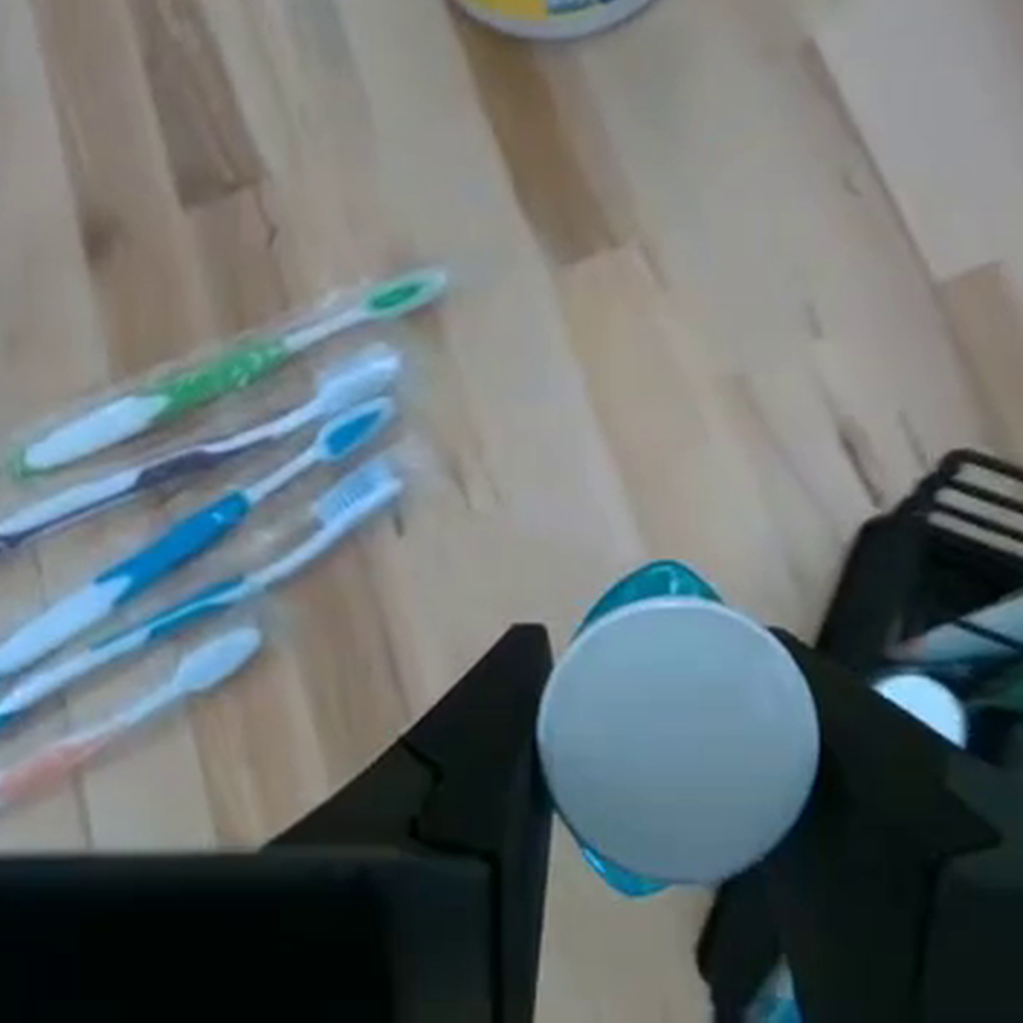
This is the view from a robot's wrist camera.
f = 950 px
width across the bottle at 653,740: 0.9 in.
